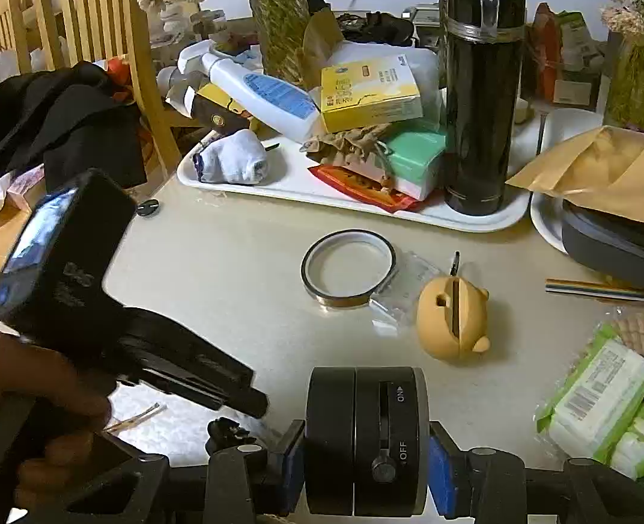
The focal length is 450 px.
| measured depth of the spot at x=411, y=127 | 45.2 centimetres |
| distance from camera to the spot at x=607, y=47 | 58.5 centimetres |
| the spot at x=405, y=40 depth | 73.4 centimetres |
